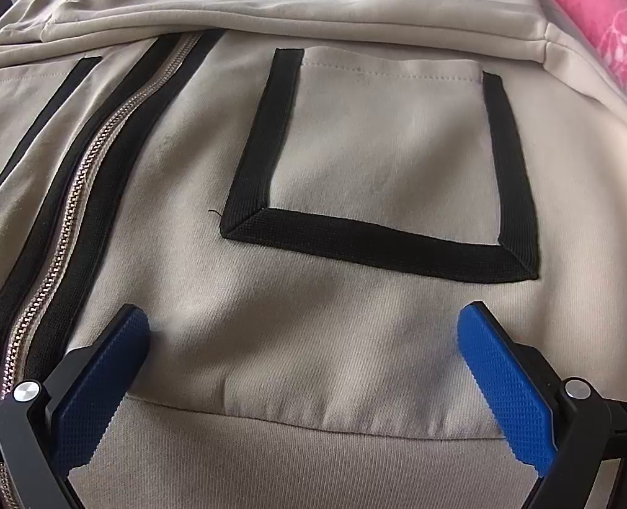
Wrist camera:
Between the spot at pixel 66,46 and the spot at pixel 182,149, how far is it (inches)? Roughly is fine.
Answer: 6 inches
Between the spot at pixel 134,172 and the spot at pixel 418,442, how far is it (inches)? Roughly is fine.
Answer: 5 inches
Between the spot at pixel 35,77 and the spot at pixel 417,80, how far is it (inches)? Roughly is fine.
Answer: 9 inches
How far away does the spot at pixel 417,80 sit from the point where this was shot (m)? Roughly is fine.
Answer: 0.17 metres
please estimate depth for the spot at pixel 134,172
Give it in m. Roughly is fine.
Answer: 0.14 metres
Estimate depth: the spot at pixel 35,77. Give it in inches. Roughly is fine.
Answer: 7 inches
